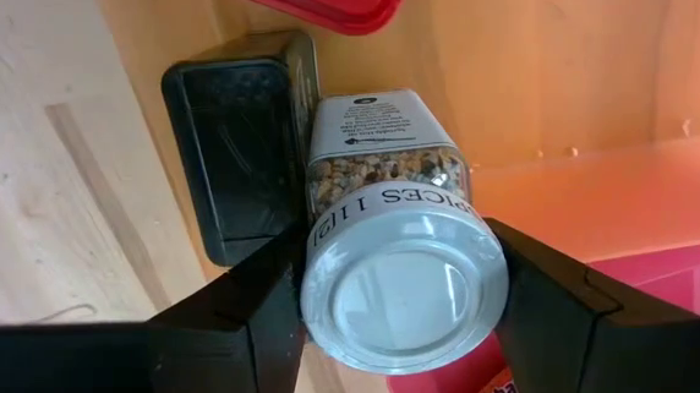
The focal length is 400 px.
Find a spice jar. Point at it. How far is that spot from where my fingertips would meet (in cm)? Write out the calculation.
Where the fingertips would meet: pixel (404, 241), depth ≈ 10.9 cm
Spice jar: pixel (398, 232), depth ≈ 8.2 cm
Forward = object depth - fingertip depth = 8.2 - 10.9 = -2.7 cm
Right of the fingertips ≈ -0.4 cm
Down from the fingertips ≈ -0.7 cm
Straight-line distance = √(forward² + right² + down²) = √((-2.7)² + (-0.4)² + (-0.7)²) = 2.8 cm
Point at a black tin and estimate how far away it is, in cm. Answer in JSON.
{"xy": [233, 157], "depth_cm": 10.1}
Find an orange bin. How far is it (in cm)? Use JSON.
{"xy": [563, 66], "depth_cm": 17.8}
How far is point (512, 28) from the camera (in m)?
0.171
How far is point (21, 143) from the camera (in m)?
0.182
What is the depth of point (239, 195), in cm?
10.5
